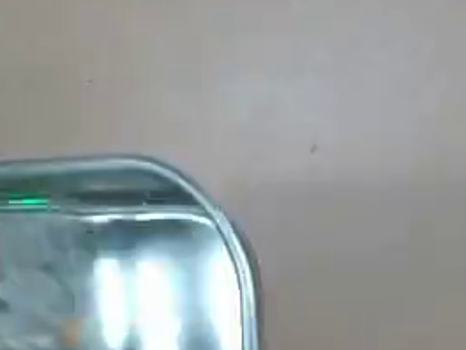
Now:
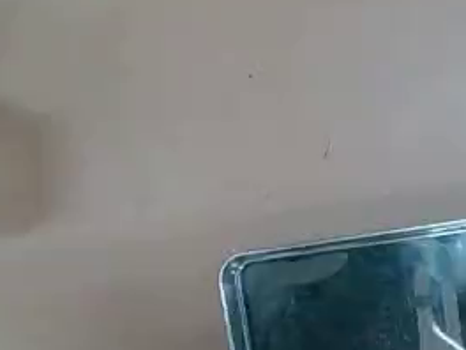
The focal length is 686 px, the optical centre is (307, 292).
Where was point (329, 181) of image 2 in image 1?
[320, 181]
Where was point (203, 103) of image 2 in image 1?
[163, 83]
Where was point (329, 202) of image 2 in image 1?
[320, 206]
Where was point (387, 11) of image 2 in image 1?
out of view
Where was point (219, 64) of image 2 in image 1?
[185, 35]
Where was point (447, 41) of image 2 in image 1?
[446, 32]
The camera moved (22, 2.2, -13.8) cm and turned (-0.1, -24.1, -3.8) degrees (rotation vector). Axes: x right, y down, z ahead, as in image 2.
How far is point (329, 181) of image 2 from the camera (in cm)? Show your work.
Match in image 1: (320, 181)
Lens distortion: small
Corrected for the turn = (320, 181) rotated by (0.1, 24.1, 3.8) degrees = (638, 179)
Parallax in x = 638 - 329 = 309 px
Pixels from centre = 638 - 307 = 331 px
Depth = (focal length × move right - pixels from centre × move ahead) / parallax = (686 × 22 - 331 × (-13.8)) / 309 = (15092 - (-4567.8)) / 309 = 19659.8 / 309 = 63.6 cm
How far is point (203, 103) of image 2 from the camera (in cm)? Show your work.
Match in image 1: (163, 83)
Lens distortion: small
Corrected for the turn = (163, 83) rotated by (0.1, 24.1, 3.8) degrees = (470, 81)
Parallax in x = 470 - 203 = 267 px
Pixels from centre = 470 - 307 = 163 px
Depth = (focal length × move right - pixels from centre × move ahead) / parallax = (686 × 22 - 163 × (-13.8)) / 267 = (15092 - (-2249.4)) / 267 = 17341.4 / 267 = 64.9 cm
